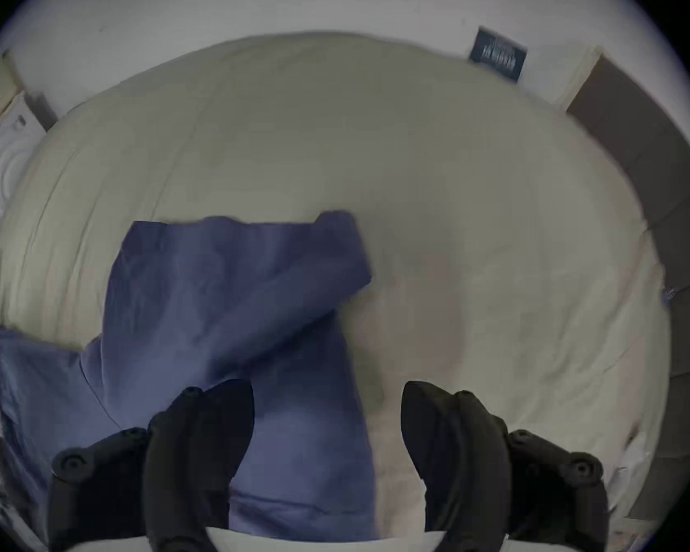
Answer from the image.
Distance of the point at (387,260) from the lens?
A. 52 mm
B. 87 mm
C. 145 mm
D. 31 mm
C.
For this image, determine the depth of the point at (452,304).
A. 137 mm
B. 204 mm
A.
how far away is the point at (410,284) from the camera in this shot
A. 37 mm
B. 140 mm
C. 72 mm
B.
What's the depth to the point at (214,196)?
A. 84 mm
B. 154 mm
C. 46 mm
B.
